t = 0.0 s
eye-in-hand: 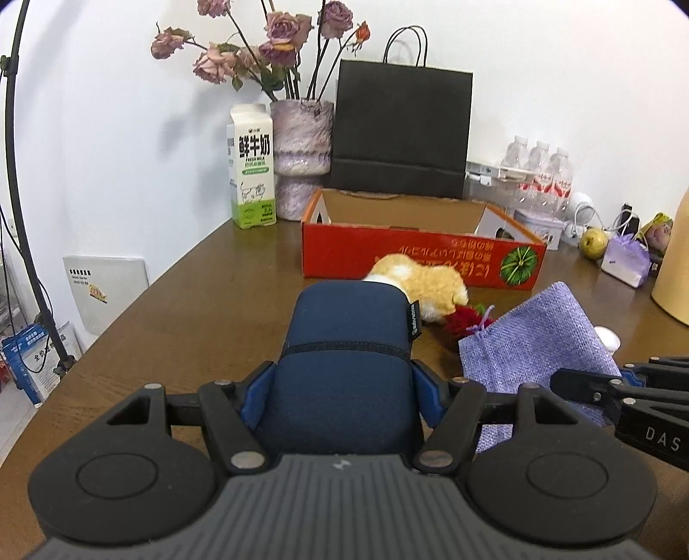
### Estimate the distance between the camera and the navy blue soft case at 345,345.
About 0.137 meters

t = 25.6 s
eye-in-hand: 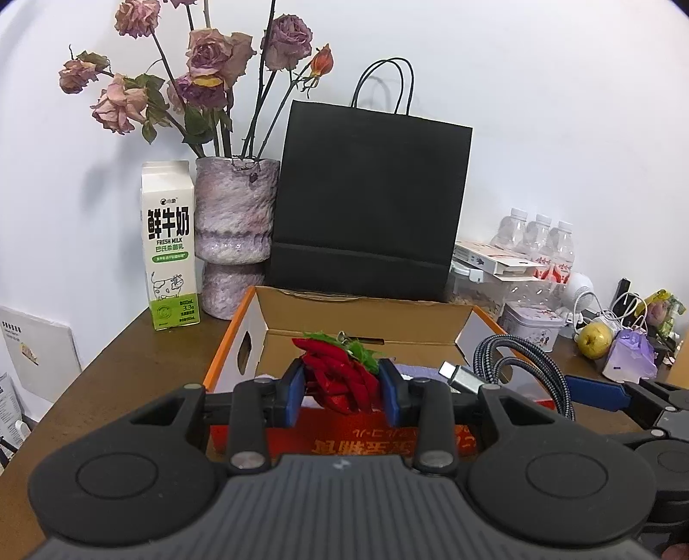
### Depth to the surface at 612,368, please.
About 0.390 meters

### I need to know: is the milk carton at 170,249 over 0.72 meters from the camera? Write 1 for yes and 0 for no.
0

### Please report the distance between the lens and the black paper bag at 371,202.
About 0.419 meters

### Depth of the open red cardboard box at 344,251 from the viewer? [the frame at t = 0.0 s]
About 0.383 meters

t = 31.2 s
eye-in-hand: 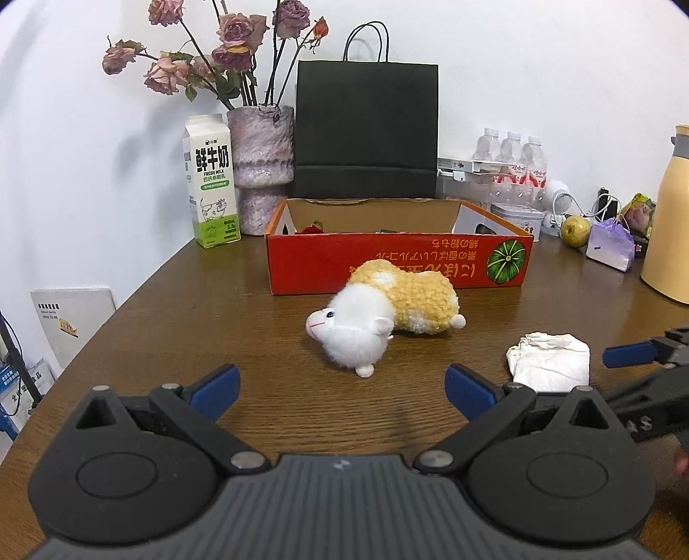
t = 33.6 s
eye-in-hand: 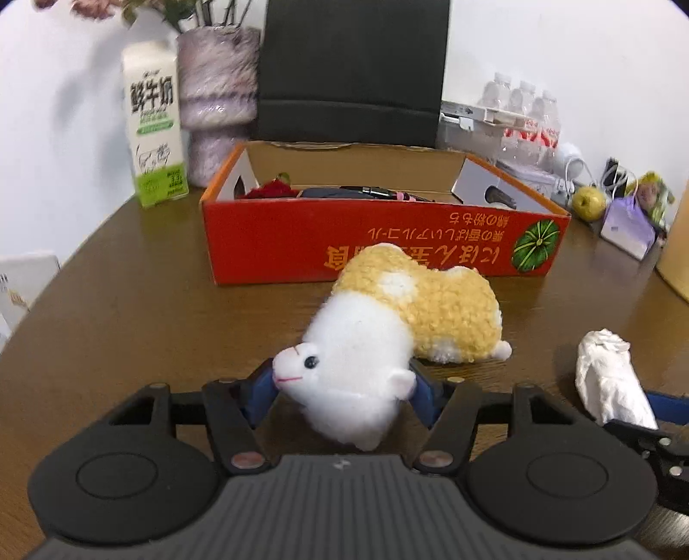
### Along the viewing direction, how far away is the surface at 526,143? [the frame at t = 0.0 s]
About 0.579 meters

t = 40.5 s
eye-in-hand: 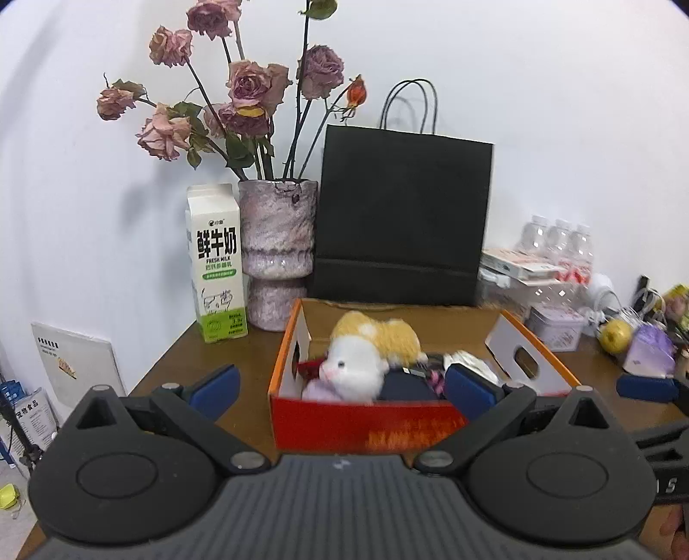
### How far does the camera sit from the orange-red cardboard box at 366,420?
About 0.262 meters

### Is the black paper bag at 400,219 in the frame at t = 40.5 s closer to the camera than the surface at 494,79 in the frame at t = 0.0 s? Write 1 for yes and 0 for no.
1

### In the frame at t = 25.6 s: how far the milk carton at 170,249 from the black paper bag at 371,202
About 0.276 meters

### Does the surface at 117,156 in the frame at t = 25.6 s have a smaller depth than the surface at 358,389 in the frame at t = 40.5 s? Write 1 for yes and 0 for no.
0

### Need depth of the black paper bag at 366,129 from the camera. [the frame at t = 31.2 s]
About 0.512 meters

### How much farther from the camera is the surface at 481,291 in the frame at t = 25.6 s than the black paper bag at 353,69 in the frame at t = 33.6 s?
0.111 meters

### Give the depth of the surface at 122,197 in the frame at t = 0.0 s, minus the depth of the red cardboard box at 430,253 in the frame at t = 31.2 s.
0.379 meters

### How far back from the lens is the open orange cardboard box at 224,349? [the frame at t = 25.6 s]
About 0.272 meters

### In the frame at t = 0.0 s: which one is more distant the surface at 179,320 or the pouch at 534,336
The surface at 179,320

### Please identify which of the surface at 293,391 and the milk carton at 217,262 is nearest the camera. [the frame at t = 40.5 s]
The surface at 293,391

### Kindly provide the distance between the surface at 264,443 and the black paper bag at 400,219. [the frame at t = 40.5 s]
About 0.344 meters

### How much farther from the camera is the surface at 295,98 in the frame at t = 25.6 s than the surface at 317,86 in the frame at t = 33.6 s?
0.087 meters

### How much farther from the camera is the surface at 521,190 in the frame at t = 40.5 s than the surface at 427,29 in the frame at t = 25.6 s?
0.119 meters

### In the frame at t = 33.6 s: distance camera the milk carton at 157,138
About 0.334 meters

